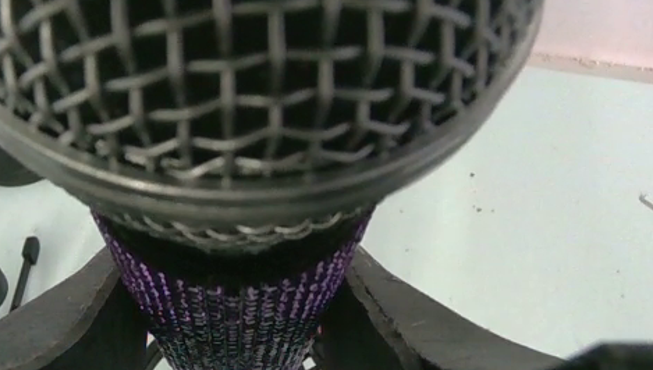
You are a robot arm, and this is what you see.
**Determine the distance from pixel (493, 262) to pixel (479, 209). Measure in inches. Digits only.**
1.8

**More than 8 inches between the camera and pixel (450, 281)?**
Yep.

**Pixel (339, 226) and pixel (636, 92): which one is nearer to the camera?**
pixel (339, 226)

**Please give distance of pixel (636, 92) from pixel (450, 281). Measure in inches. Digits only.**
10.2

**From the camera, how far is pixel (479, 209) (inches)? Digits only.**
19.4

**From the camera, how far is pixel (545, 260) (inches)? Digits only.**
18.5

